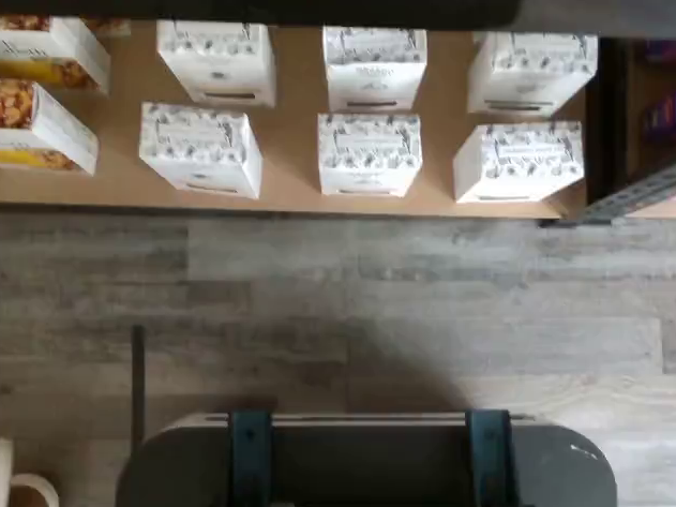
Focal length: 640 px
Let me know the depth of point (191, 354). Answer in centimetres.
That's 99.7cm.
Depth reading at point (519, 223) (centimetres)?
Somewhere near 101.8cm.
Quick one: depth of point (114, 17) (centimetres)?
Looks like 35.5cm.
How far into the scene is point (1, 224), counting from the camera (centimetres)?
Looks like 101.7cm.
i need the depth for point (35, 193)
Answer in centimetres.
Depth: 94.6cm.
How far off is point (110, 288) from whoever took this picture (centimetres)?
Looks like 100.7cm.
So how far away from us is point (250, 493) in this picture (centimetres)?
The depth is 62.4cm.
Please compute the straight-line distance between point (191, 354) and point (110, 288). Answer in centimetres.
Estimated: 16.1cm.
